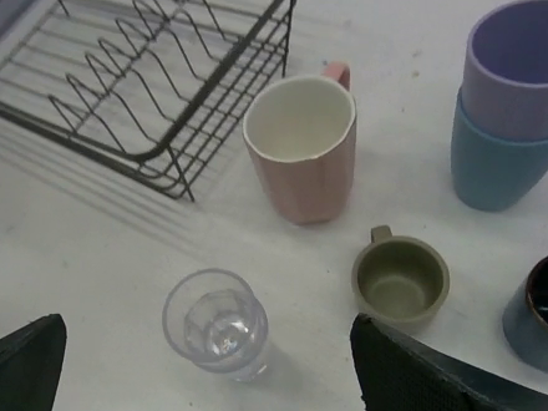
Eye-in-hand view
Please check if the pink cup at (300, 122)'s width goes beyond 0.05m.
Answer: yes
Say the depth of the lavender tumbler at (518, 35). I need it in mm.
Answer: ~314mm
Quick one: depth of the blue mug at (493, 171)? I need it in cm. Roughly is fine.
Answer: ~34cm
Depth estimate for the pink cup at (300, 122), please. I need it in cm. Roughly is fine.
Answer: ~40cm
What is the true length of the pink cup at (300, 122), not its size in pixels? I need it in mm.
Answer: ~117mm
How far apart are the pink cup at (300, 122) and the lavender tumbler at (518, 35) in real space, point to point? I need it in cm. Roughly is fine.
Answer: ~15cm
